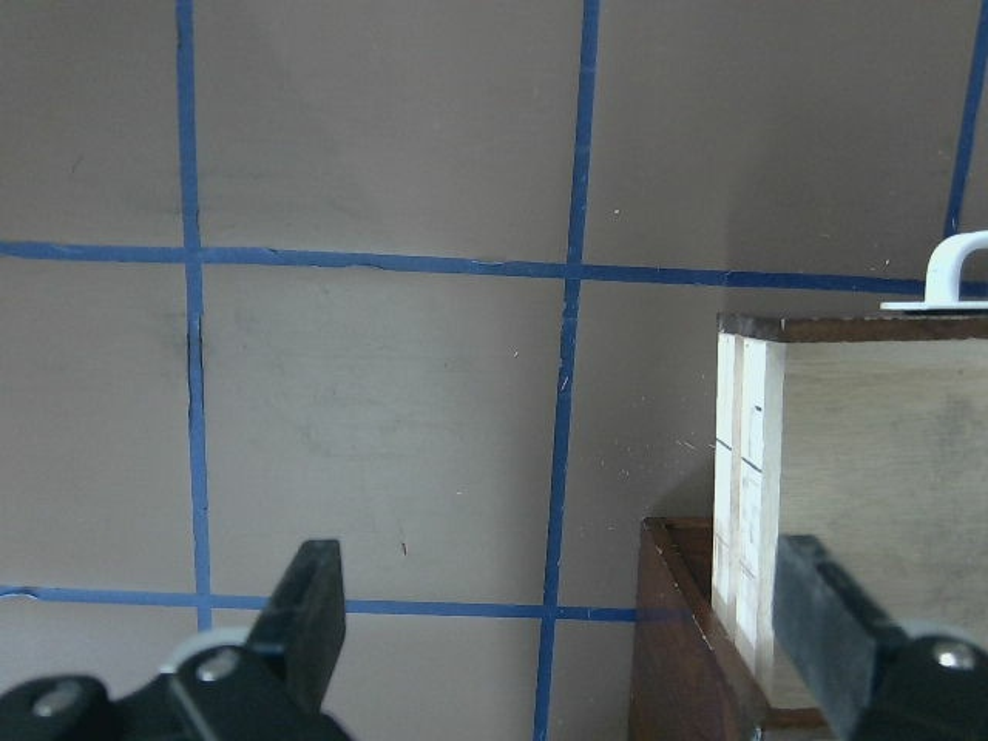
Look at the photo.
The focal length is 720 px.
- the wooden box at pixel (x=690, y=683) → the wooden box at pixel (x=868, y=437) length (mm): 157
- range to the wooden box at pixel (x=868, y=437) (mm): 356
